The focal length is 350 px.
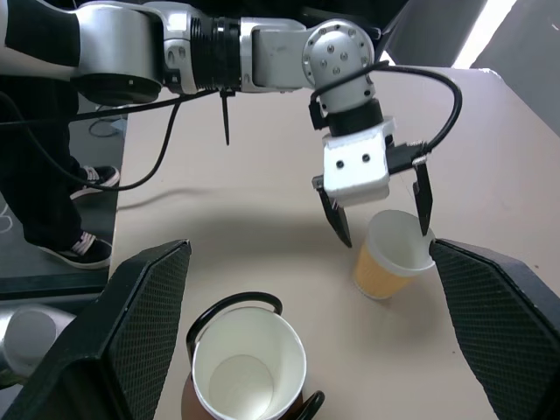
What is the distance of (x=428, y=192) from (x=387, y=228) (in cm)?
7.3

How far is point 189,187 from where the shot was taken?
17.47 inches

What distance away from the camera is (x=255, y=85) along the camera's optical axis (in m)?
0.299

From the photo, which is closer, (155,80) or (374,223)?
(155,80)

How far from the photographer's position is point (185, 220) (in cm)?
41.3

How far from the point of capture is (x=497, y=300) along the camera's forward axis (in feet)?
0.243

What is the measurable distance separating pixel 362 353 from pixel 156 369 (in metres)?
0.310

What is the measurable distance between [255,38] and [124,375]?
0.276 meters

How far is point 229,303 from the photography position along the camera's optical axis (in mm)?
226

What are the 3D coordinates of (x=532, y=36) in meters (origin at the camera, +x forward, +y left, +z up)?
(0.902, -0.678, 0.459)

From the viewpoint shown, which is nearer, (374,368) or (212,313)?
(212,313)

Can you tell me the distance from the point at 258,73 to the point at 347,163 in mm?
110

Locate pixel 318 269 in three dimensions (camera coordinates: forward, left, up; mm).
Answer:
(395, -49, -69)

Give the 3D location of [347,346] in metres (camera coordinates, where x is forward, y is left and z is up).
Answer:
(0.346, -0.073, -0.137)

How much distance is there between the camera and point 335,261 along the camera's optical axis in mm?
406

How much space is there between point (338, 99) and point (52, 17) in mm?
216

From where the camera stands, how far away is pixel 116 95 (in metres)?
0.276

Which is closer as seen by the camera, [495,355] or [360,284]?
[495,355]

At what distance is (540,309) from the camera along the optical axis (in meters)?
0.065

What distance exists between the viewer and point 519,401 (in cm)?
6.8

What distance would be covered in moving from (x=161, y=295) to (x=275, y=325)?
189 mm

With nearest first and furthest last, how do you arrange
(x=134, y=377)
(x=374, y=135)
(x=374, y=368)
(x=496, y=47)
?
(x=134, y=377)
(x=374, y=135)
(x=374, y=368)
(x=496, y=47)

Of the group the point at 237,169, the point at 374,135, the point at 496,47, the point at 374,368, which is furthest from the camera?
the point at 496,47
